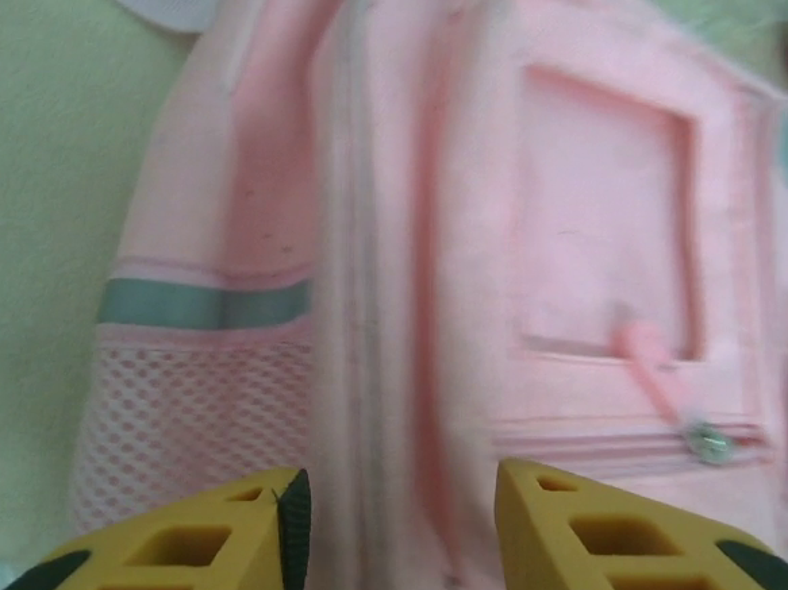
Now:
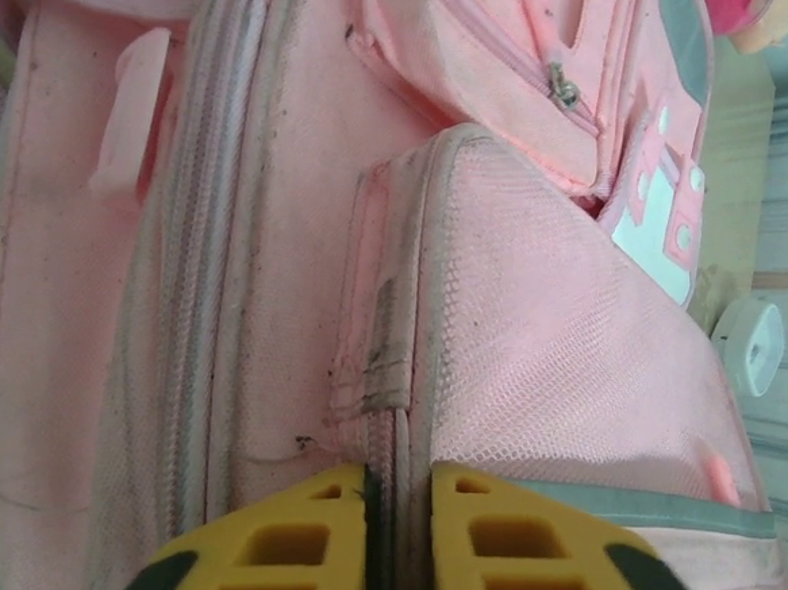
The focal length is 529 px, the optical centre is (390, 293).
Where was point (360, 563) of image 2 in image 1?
on the gripper
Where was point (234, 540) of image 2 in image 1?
on the gripper
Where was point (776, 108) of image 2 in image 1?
out of view
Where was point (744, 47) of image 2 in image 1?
out of view
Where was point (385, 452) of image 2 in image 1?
moved
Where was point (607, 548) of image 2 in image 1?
on the gripper
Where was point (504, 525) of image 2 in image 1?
on the gripper
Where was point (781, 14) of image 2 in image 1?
out of view
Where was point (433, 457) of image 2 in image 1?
moved
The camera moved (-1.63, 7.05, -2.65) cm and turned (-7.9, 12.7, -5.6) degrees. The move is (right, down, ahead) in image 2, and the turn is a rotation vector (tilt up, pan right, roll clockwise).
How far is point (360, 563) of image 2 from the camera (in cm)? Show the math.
Match in image 1: it moves with the camera, so can't triangulate
Estimated depth ≈ 6.3 cm
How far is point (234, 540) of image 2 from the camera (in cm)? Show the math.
Match in image 1: it moves with the camera, so can't triangulate
Estimated depth ≈ 6.7 cm
